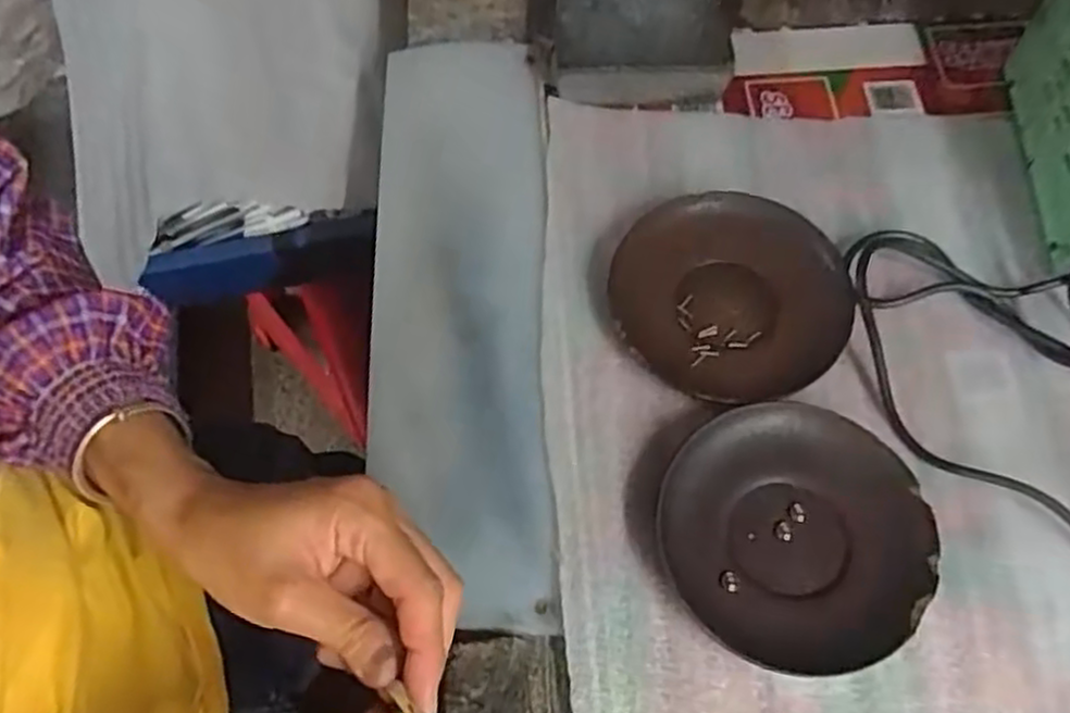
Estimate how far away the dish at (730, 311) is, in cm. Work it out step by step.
Edges: (606, 298), (854, 298)
Physical size ≈ 12.5 cm
Size in the image = 854 - 606 = 248 px
Focal length ≈ 790 px
Distance = focal length * physical size / size in the image = 790 * 12.5 / 248 = 39.8 cm
